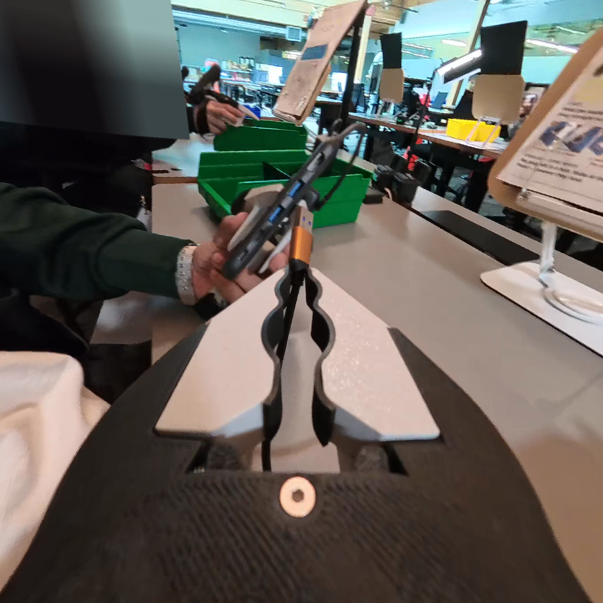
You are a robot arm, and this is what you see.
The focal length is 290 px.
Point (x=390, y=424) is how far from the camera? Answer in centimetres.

6.6 centimetres from the camera.

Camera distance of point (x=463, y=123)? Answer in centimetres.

200.4 centimetres.

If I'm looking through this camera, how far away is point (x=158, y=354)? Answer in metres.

0.297 metres.

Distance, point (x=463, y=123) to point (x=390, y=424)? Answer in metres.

That's roughly 2.564 metres.

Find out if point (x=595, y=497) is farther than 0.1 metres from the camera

Yes.

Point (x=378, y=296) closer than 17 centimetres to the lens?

No.

